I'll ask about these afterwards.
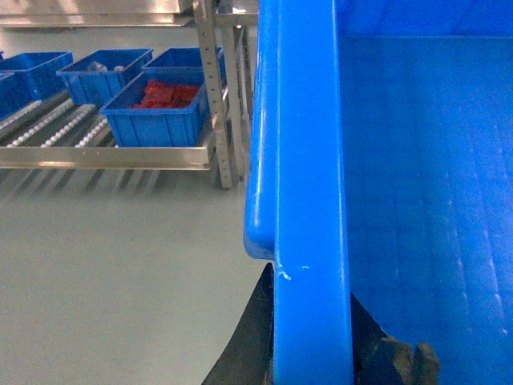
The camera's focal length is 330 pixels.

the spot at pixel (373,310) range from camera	0.216 m
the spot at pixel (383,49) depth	0.274 m
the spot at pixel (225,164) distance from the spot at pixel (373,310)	1.255 m
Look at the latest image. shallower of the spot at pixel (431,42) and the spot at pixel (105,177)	The spot at pixel (431,42)
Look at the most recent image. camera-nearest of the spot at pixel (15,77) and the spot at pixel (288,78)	The spot at pixel (288,78)
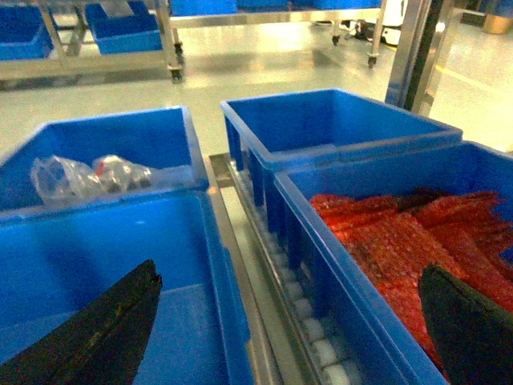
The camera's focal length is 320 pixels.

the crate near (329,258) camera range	0.306 m
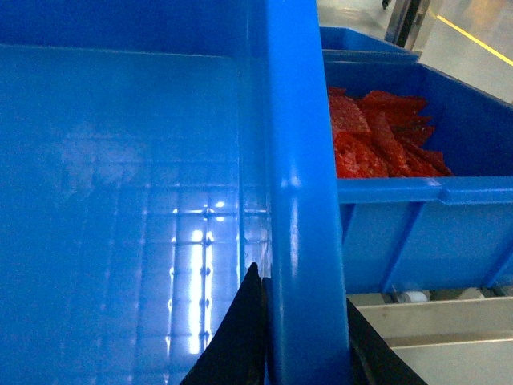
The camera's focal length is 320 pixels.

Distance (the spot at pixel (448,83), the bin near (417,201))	0.451 m
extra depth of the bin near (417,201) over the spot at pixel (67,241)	0.089 m
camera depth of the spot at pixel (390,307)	0.325 m
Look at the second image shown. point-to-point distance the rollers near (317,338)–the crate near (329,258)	0.145 m
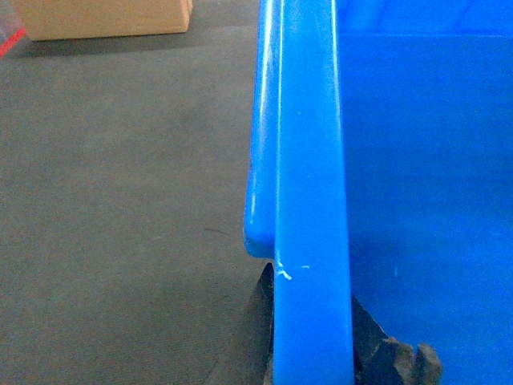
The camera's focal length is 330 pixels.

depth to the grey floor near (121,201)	0.479 m
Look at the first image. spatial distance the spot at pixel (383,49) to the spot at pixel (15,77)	1.955 m
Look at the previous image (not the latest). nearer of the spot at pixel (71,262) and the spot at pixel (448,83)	The spot at pixel (71,262)
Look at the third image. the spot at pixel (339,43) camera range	1.099 m
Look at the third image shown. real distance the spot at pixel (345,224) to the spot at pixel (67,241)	0.231 m
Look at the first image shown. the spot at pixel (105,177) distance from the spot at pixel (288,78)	1.821 m
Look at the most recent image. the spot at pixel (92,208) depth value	0.471 m
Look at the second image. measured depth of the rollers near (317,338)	0.395 m
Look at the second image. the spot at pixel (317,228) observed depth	0.345 m
